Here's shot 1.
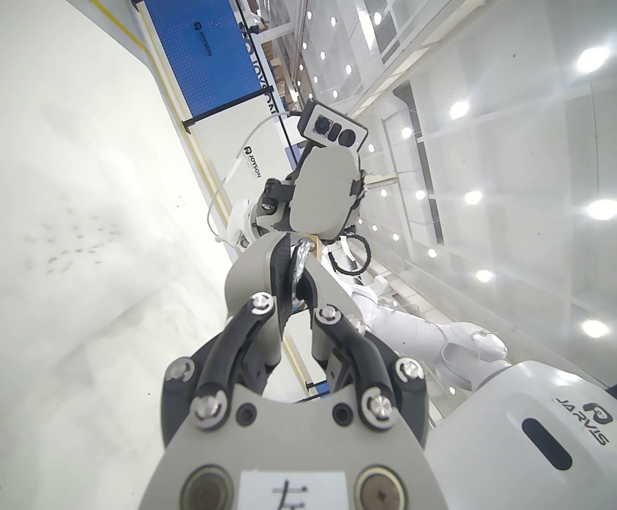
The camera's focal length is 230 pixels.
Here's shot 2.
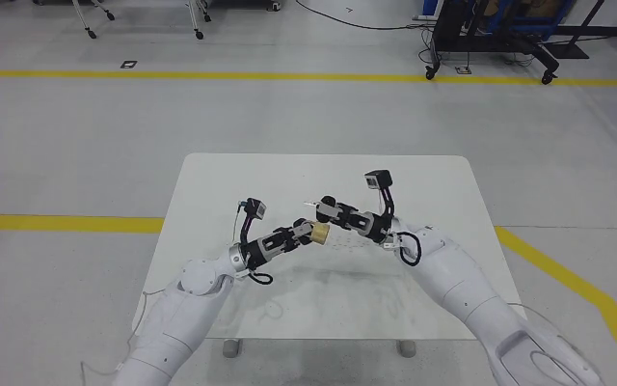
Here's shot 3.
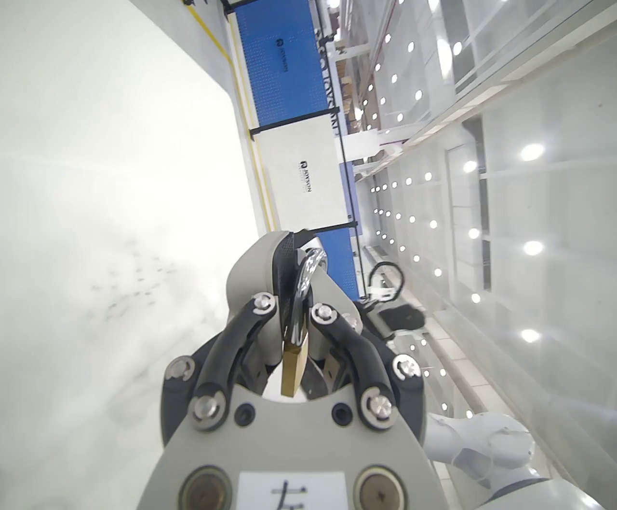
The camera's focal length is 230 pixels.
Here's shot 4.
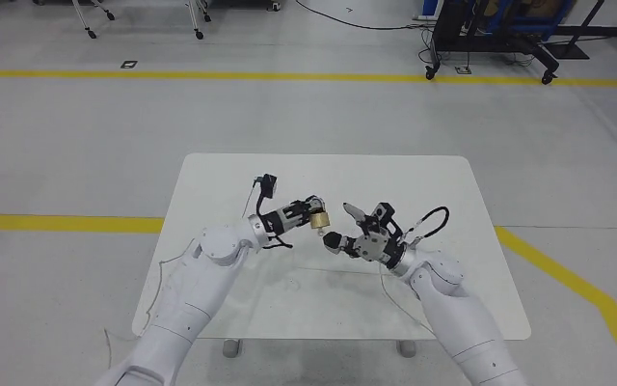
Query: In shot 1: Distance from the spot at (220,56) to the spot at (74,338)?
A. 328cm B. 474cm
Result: A
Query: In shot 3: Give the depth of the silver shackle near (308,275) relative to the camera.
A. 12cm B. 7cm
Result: A
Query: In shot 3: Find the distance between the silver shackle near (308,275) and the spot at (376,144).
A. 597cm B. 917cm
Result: A
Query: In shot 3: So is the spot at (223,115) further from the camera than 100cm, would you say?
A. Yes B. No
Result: B
